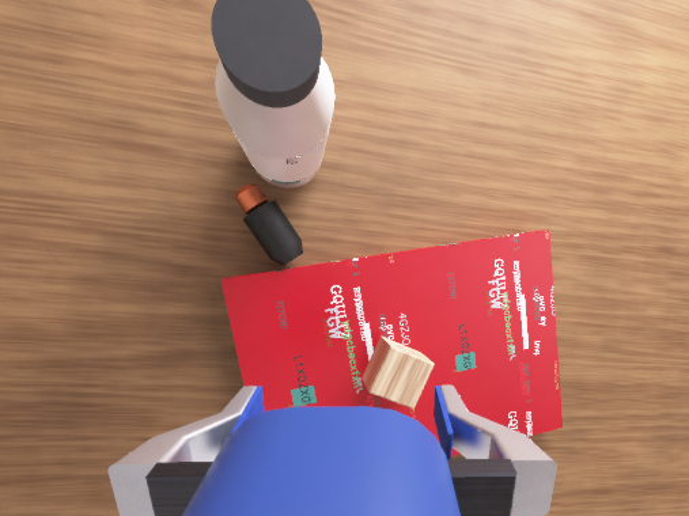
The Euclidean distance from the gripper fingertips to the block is 9 centimetres.
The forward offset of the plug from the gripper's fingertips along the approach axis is 10 centimetres.
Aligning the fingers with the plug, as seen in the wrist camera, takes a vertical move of 5 centimetres up.
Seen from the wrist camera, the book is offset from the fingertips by 4 centimetres right.
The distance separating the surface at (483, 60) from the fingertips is 24 centimetres.
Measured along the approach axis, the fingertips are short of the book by 12 centimetres.
